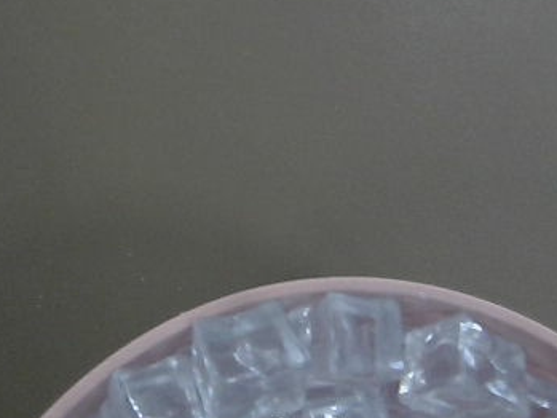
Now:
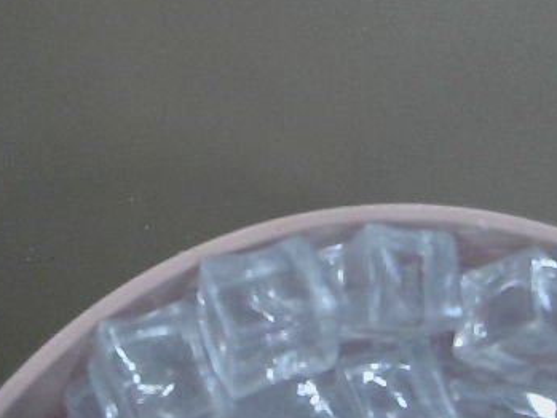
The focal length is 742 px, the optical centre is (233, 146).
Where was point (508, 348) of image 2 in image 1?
[442, 395]
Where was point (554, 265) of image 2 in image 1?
[478, 328]
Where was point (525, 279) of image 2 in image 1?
[454, 339]
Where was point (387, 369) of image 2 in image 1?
[343, 411]
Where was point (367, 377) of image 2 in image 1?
[328, 417]
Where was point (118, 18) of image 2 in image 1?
[121, 93]
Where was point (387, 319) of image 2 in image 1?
[344, 371]
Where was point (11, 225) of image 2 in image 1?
[23, 276]
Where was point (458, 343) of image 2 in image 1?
[403, 390]
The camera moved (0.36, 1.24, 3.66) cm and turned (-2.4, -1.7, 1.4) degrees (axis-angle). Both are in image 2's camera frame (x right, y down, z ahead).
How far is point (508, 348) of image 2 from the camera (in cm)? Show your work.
In image 1: (442, 395)
Lens distortion: small
Without the rotation = (442, 395) rotated by (2.4, 1.7, -1.4) degrees = (469, 358)
Shift in x = 469 - 508 = -39 px
Pixels from centre = 469 - 233 = 236 px
Depth = (focal length * move right - pixels from centre * move ahead) / shift = (742 * 0.36 - 236 * 3.66) / (-39) = (267.12 - 863.76) / (-39) = -596.64 / (-39) = 15.3 cm
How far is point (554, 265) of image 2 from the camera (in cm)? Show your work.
In image 1: (478, 328)
Lens distortion: small
Without the rotation = (478, 328) rotated by (2.4, 1.7, -1.4) degrees = (504, 291)
Shift in x = 504 - 554 = -50 px
Pixels from centre = 504 - 233 = 271 px
Depth = (focal length * move right - pixels from centre * move ahead) / shift = (742 * 0.36 - 271 * 3.66) / (-50) = (267.12 - 991.86) / (-50) = -724.74 / (-50) = 14.5 cm
